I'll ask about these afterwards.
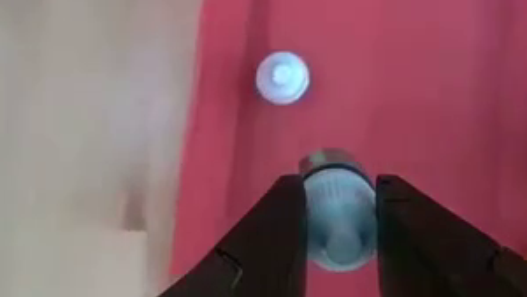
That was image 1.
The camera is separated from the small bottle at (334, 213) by 10.6 centimeters.
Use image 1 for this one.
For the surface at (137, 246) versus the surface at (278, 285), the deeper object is the surface at (137, 246).
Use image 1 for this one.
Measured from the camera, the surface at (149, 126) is 23.6 centimeters away.
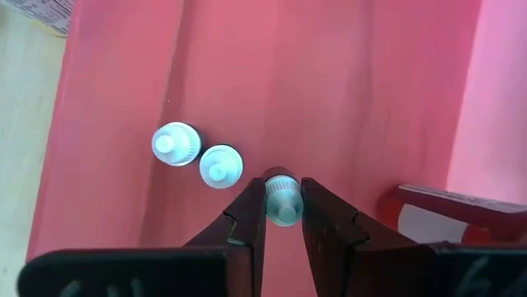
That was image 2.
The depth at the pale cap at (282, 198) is 9.4 centimeters.
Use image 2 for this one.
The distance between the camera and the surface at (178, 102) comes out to 14.0 centimeters.
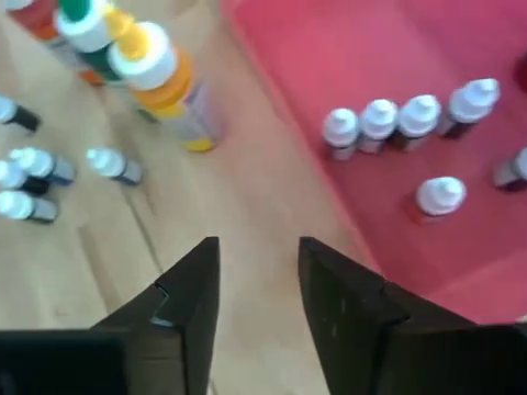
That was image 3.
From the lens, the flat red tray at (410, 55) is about 23.5 centimeters away.
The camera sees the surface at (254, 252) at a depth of 22.2 centimeters.
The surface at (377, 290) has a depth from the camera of 7.4 centimeters.
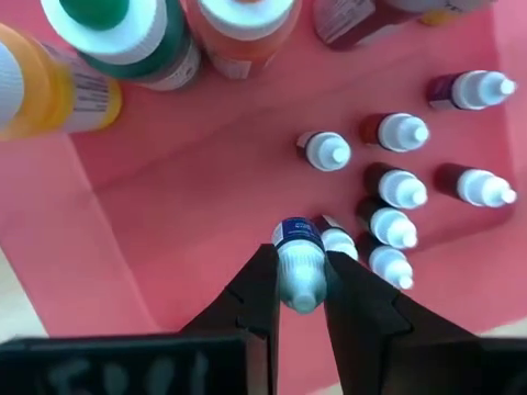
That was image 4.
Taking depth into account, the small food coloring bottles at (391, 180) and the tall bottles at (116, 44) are 12.9 centimeters apart.
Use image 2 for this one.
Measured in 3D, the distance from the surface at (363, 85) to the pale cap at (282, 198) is 9.1 centimeters.
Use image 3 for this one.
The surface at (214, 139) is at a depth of 23.3 centimeters.
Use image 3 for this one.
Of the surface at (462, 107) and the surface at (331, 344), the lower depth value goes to the surface at (331, 344).
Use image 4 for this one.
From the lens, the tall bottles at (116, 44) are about 9.0 centimeters away.
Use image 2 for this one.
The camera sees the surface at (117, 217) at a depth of 13.6 centimeters.
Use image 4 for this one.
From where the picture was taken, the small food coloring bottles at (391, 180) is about 16.8 centimeters away.
